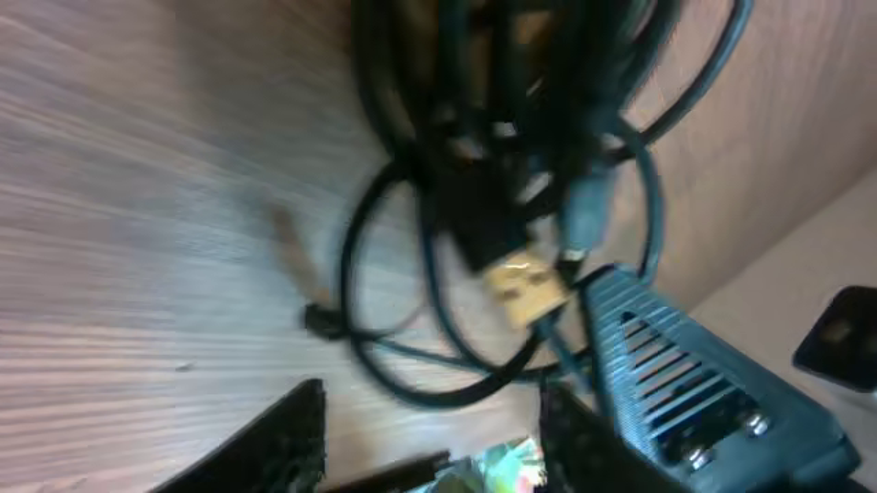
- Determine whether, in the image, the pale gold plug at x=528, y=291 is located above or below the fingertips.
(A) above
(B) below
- A
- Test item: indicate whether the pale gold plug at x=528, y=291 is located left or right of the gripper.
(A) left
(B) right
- B
